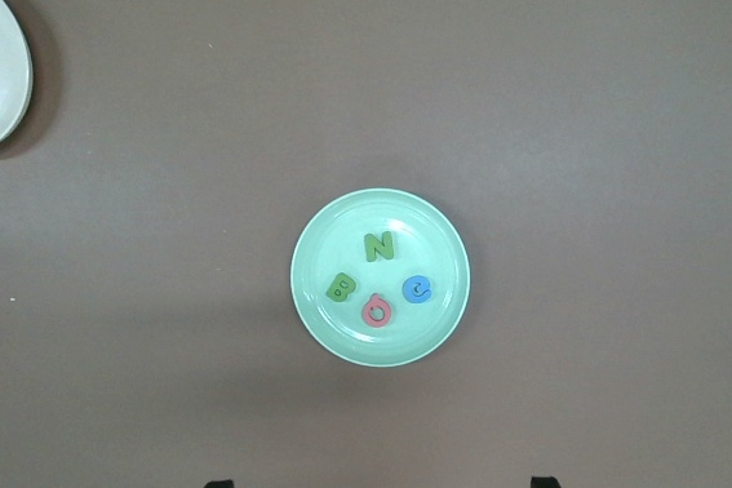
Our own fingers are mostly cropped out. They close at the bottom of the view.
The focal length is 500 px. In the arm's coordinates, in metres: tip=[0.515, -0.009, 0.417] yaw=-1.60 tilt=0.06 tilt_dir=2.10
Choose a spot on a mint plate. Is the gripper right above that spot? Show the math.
Mint plate: at (314, 304)
Spot straight below the gripper: (421, 304)
Offset right in the image ≈ -0.121 m
Offset up in the image ≈ 0.002 m
Image right, in the arm's axes = (cos(yaw), sin(yaw)) = (cos(-1.60), sin(-1.60)) = (-0.029, -1.000)
Image up, in the arm's axes = (-sin(yaw), cos(yaw)) = (1.000, -0.029)
Move = offset right × image right + offset up × image up = -0.121 × (-0.029, -1.000) + 0.002 × (1.000, -0.029) = (0.006, 0.121) m
New position = tip + move = (0.515, -0.009) + (0.006, 0.121) = (0.521, 0.112) m
Distance to move = √(0.006² + 0.121²) = 0.121 m
Lined up (within 0.02 m)? 0.121 ≥ 0.02, so no
